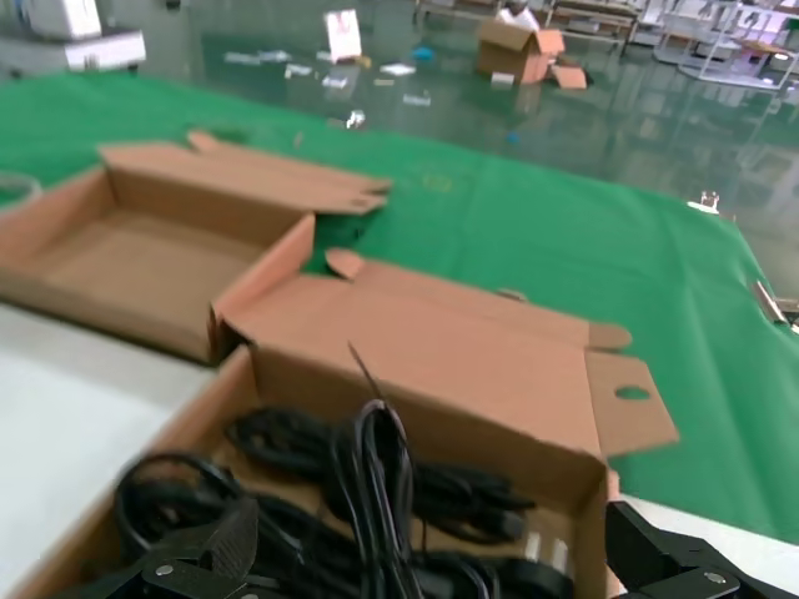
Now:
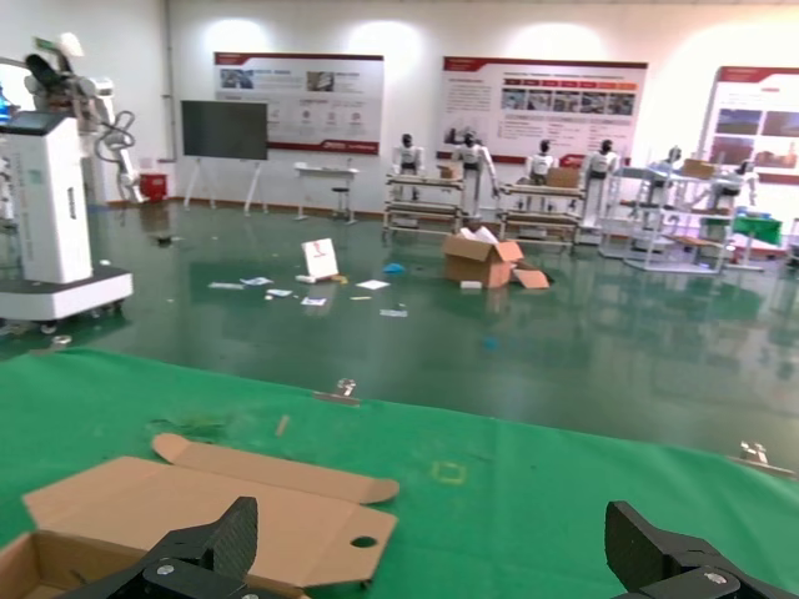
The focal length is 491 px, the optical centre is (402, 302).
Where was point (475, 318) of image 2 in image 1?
[501, 115]
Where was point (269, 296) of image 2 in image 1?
[288, 72]
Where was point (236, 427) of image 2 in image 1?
[258, 137]
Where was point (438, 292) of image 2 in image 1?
[467, 86]
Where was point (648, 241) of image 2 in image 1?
[712, 44]
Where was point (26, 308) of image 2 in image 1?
[40, 59]
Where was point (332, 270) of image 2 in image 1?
[356, 49]
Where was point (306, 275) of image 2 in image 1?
[327, 52]
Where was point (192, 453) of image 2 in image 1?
[223, 149]
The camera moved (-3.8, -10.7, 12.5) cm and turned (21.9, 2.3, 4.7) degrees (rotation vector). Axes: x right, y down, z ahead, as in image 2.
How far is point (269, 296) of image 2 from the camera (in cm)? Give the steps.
Match in image 1: (288, 72)
Lens distortion: small
With the camera's turn undone = (288, 72) rotated by (-21.9, -2.3, -4.7) degrees = (268, 283)
Parallax in y = 283 - 296 = -13 px
Pixels from centre = 283 - 302 = -19 px
Depth = (focal length * move down - pixels from centre * move ahead) / parallax = (491 * (-10.7) - (-19) * 12.5) / (-13) = (-5253.7 - (-237.5)) / (-13) = -5016.2 / (-13) = 385.9 cm
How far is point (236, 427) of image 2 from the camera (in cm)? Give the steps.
Match in image 1: (258, 137)
Lens distortion: small
With the camera's turn undone = (258, 137) rotated by (-21.9, -2.3, -4.7) degrees = (238, 342)
Parallax in y = 342 - 427 = -85 px
Pixels from centre = 342 - 302 = 40 px
Depth = (focal length * move down - pixels from centre * move ahead) / parallax = (491 * (-10.7) - 40 * 12.5) / (-85) = (-5253.7 - 500) / (-85) = -5753.7 / (-85) = 67.7 cm
